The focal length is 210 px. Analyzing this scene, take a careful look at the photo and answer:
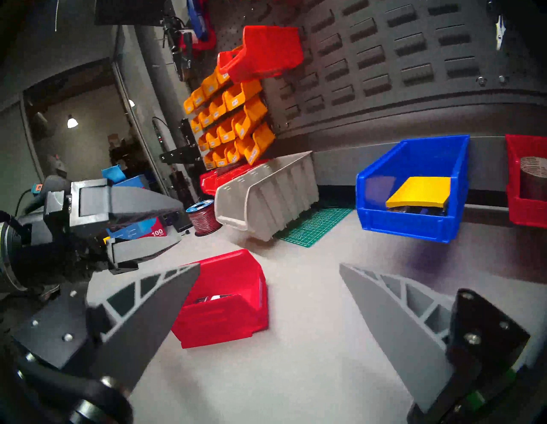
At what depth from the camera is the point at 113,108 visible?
2194 millimetres

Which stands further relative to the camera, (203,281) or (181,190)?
(181,190)

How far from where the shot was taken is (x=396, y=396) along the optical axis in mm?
145

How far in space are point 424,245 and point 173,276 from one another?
37.2 centimetres

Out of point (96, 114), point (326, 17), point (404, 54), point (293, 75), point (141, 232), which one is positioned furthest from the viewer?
point (96, 114)

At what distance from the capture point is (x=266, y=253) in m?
0.443

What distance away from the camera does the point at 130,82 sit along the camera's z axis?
1.589 metres

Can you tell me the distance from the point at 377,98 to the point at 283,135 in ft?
0.895

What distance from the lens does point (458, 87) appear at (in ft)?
0.802

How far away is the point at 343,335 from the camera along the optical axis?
22.6 cm

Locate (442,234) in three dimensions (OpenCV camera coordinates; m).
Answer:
(0.167, 0.023, 0.179)

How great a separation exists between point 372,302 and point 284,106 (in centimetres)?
53.6

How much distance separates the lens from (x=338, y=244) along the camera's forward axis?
39.4 cm

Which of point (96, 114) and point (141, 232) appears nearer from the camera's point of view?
point (141, 232)

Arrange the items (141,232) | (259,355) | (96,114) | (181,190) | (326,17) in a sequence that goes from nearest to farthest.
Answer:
(259,355), (326,17), (141,232), (181,190), (96,114)

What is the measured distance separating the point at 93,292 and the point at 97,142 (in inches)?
101.00

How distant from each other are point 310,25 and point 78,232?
0.506 metres

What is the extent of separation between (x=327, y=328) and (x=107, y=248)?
0.279 meters

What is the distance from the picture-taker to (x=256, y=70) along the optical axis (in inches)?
14.23

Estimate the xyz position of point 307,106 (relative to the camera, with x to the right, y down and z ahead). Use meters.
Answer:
(0.088, -0.240, 0.466)

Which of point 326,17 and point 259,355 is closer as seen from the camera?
point 259,355

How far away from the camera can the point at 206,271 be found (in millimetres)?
335

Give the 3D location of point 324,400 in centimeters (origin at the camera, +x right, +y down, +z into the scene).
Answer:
(5.2, 18.0, 16.7)
